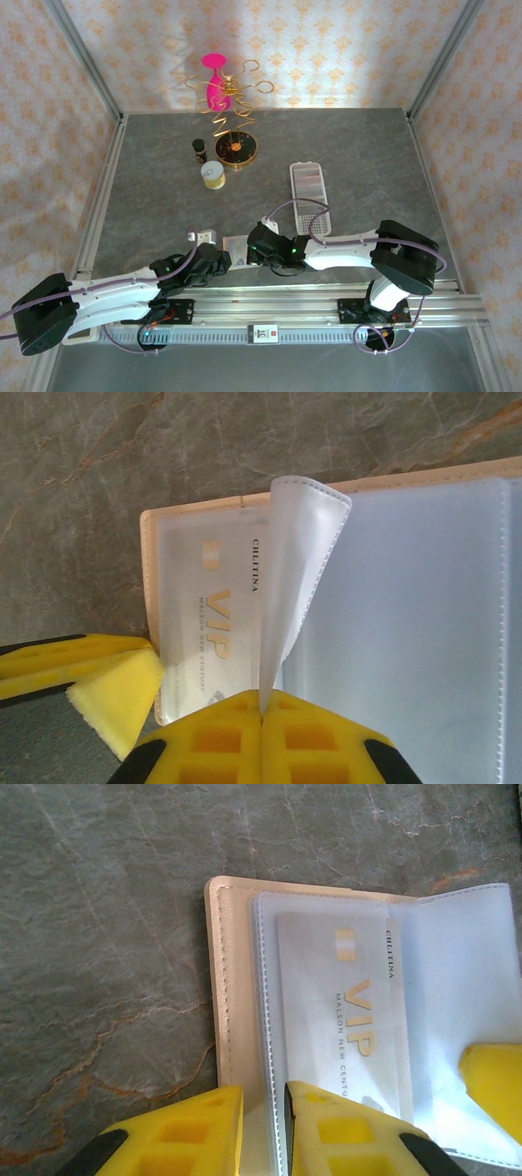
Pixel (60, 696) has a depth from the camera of 10.4 centimetres.
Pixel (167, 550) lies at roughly 13.8 centimetres from the camera.
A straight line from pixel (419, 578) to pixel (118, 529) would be 15.1 centimetres long.
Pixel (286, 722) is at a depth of 7.1 centimetres.
